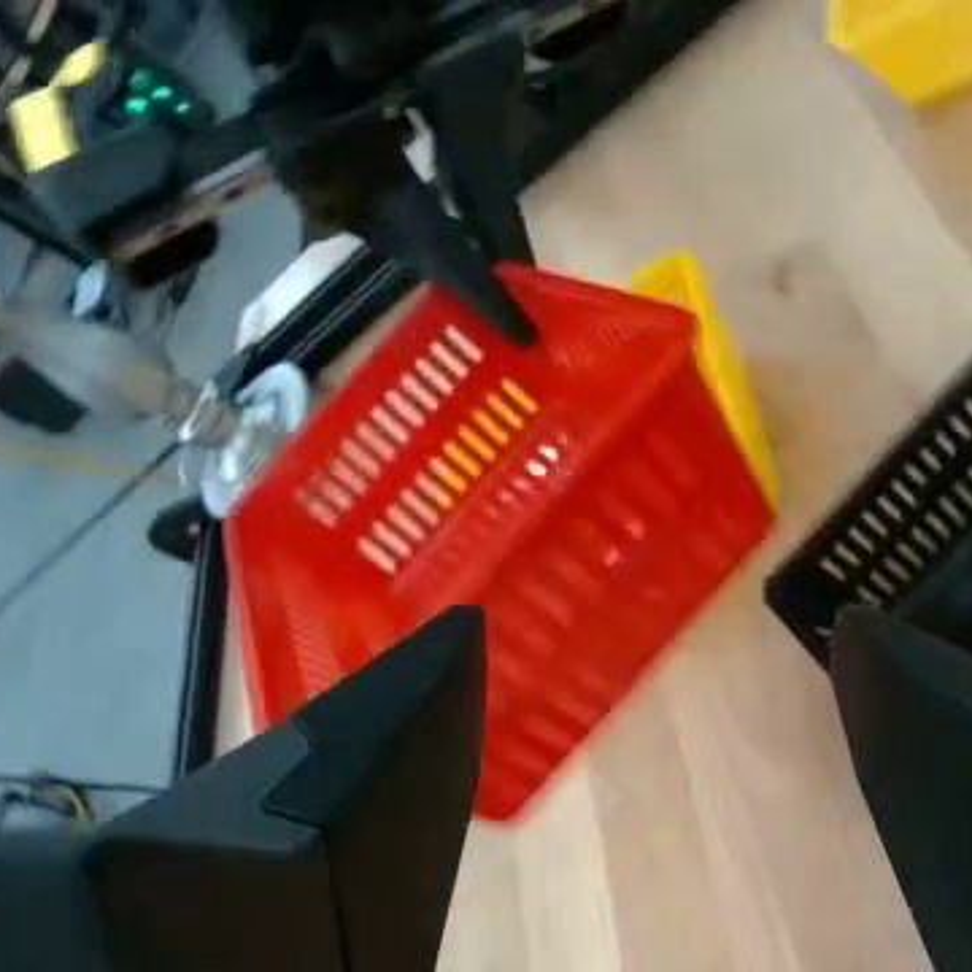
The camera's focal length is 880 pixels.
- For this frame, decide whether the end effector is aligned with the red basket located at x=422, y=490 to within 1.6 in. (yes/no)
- no
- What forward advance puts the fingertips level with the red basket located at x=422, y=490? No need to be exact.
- Ignoring sideways offset, the red basket located at x=422, y=490 is ahead of the fingertips along the tool axis by 7 in.
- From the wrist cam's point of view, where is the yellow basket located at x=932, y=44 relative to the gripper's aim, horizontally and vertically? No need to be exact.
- You point straight at the yellow basket located at x=932, y=44 after moving 5 in right and 4 in up.
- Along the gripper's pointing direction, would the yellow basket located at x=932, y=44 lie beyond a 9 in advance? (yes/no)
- yes
